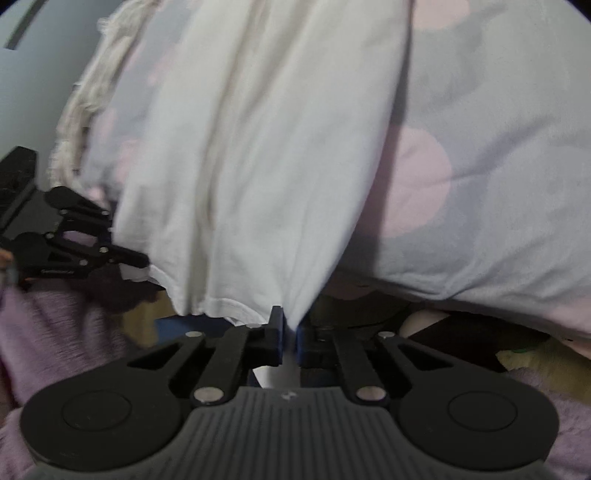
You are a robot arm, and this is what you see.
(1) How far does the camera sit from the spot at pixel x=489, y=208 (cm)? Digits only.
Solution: 11.3
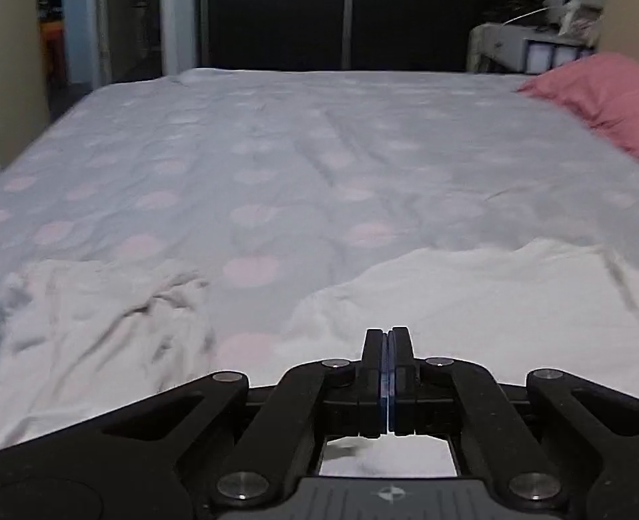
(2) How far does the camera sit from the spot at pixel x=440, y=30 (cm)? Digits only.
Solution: 210.9
